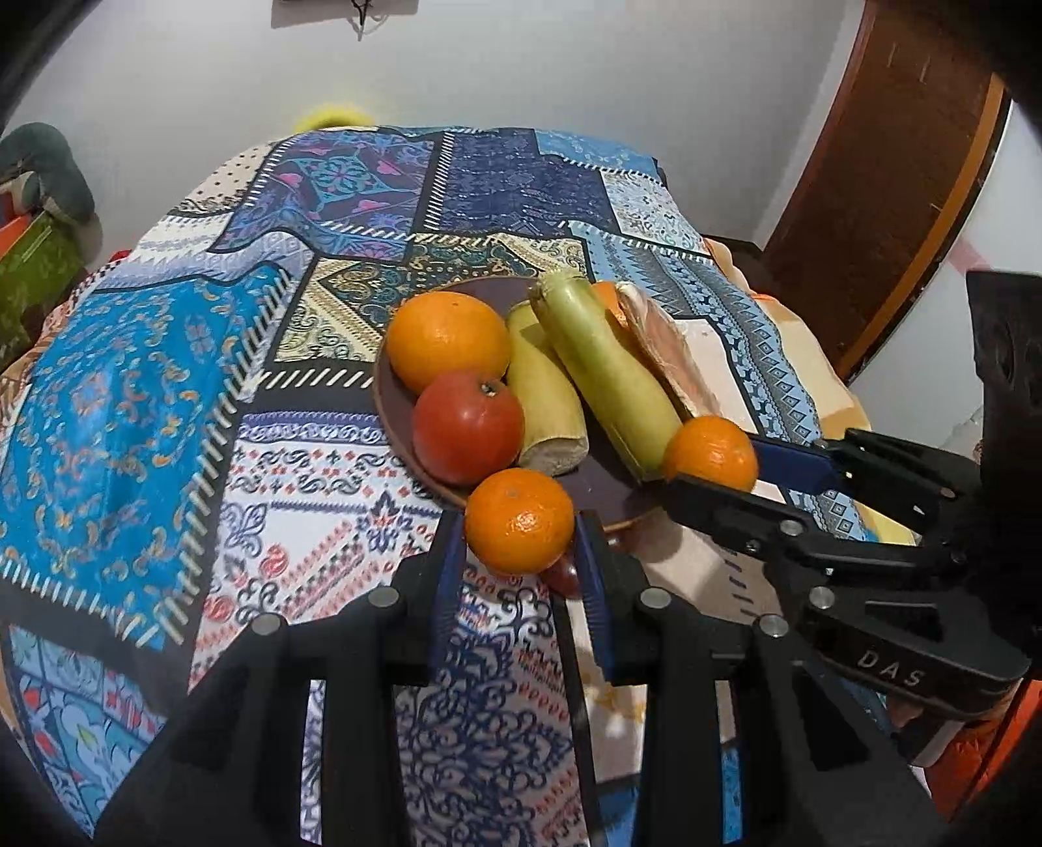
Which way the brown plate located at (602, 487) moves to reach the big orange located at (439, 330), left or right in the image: left.
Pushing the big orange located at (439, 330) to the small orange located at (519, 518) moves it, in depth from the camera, closer
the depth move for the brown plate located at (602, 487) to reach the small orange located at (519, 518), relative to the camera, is closer
